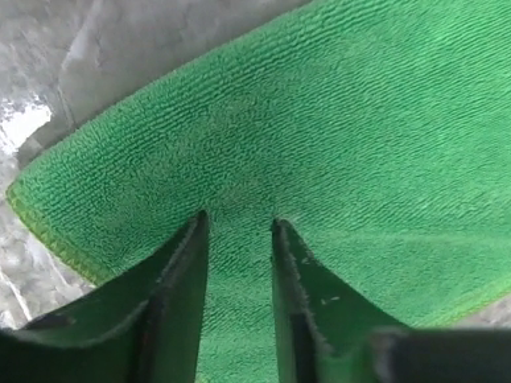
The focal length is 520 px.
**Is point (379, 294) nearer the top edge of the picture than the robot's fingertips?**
No.

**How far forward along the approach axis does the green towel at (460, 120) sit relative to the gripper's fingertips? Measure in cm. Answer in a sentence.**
Along the tool axis, the green towel at (460, 120) sits beyond the tool tip by 3.4 centimetres.

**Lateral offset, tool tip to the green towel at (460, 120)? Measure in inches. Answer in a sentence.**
Seen from the wrist camera, the green towel at (460, 120) is offset from the fingertips by 2.7 inches to the right.

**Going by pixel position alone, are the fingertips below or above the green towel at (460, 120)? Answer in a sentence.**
In the photo, the fingertips are below the green towel at (460, 120).

